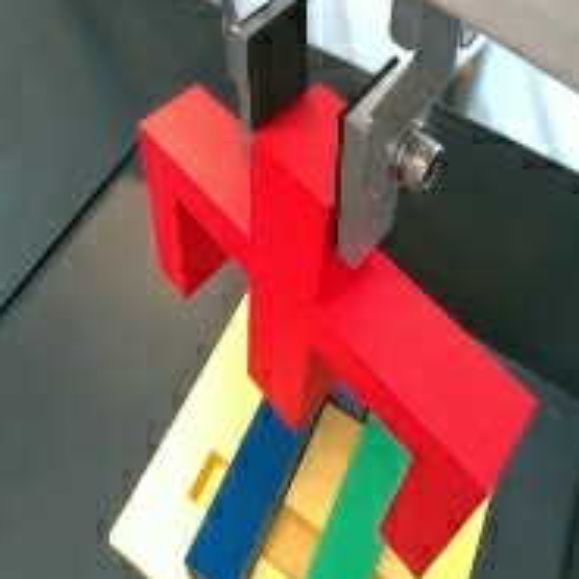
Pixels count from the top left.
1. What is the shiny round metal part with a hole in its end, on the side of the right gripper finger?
A bolt or screw head
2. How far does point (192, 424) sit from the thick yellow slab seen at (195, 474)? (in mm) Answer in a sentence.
Going straight from the thick yellow slab seen at (195, 474) to point (192, 424) covers 31 mm.
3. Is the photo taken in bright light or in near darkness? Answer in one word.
Bright
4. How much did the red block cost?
Can't tell from the photo
